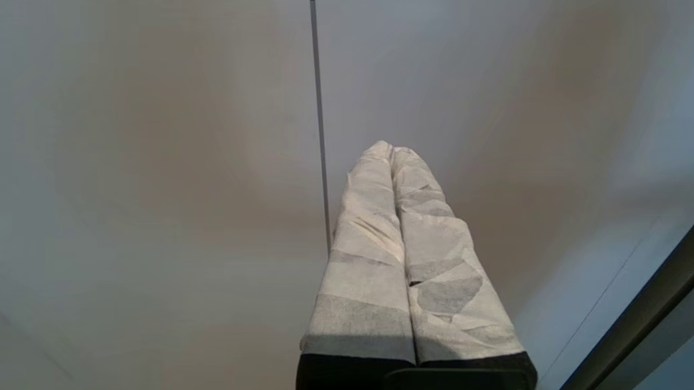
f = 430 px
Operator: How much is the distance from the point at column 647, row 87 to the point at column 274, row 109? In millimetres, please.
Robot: It's about 375 millimeters.
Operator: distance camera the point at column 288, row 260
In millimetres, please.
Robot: It's about 598 millimeters away.
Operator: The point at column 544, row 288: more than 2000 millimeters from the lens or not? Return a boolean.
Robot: false
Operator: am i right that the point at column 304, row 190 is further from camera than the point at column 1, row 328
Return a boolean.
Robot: false
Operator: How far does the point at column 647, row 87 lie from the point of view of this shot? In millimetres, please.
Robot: 431 millimeters.
